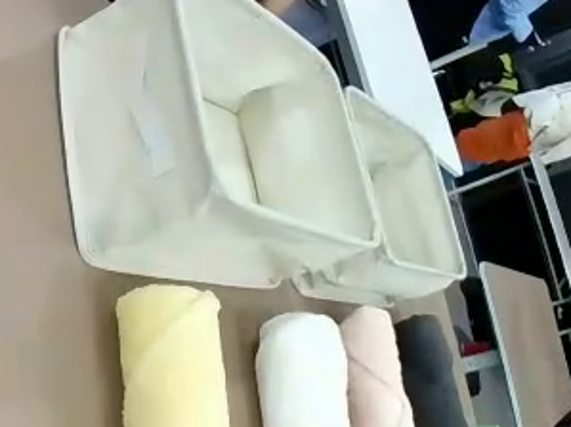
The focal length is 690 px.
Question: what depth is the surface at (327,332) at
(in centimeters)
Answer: 63.7 centimeters

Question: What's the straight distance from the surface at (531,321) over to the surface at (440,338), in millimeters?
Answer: 1678 millimeters

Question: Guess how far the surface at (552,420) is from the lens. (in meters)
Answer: 2.279 meters

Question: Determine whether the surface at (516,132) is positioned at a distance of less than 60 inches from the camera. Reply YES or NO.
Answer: NO

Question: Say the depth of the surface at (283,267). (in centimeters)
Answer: 66.9 centimeters

